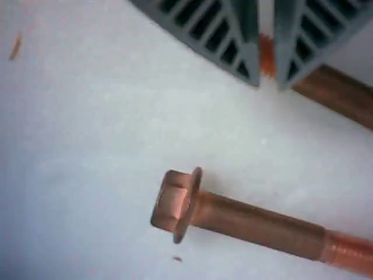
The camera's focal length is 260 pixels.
[request] What's the depth to the surface at 162,235 in mm? Number only.
[reply] 157
